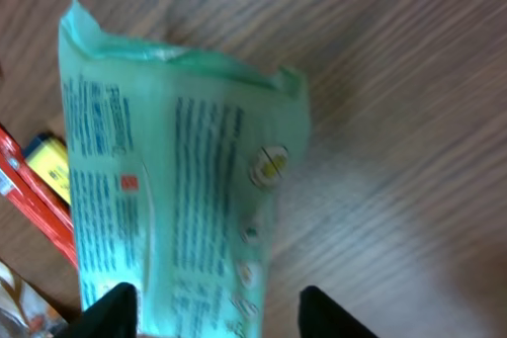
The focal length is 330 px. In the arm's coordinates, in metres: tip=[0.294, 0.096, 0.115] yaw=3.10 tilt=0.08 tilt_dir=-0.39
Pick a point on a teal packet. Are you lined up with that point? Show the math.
Teal packet: at (188, 125)
Going straight down, the gripper lands at: (223, 270)
Error right in the picture ≈ -0.009 m
Error up in the picture ≈ 0.049 m
Picture right, in the arm's axes = (cos(yaw), sin(yaw)) = (cos(3.10), sin(3.10)) = (-0.999, 0.042)
Picture up, in the arm's axes = (-sin(yaw), cos(yaw)) = (-0.042, -0.999)
Move = error right · picture right + error up · picture up = -0.009 · (-0.999, 0.042) + 0.049 · (-0.042, -0.999) = (0.007, -0.049) m
New position = tip + move = (0.294, 0.096) + (0.007, -0.049) = (0.301, 0.047) m
Length of the move = √(0.007² + (-0.049)²) = 0.049 m
Lined up (within 0.02 m)? 0.049 ≥ 0.02, so no
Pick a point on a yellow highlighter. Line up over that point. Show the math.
Yellow highlighter: at (45, 152)
Going straight down, the gripper lands at: (223, 270)
Error right in the picture ≈ -0.119 m
Error up in the picture ≈ 0.006 m
Picture right, in the arm's axes = (cos(yaw), sin(yaw)) = (cos(3.10), sin(3.10)) = (-0.999, 0.042)
Picture up, in the arm's axes = (-sin(yaw), cos(yaw)) = (-0.042, -0.999)
Move = error right · picture right + error up · picture up = -0.119 · (-0.999, 0.042) + 0.006 · (-0.042, -0.999) = (0.119, -0.011) m
New position = tip + move = (0.294, 0.096) + (0.119, -0.011) = (0.413, 0.085) m
Length of the move = √(0.119² + (-0.011)²) = 0.120 m
Lined up to begin with (within 0.02 m)? 0.120 ≥ 0.02, so no
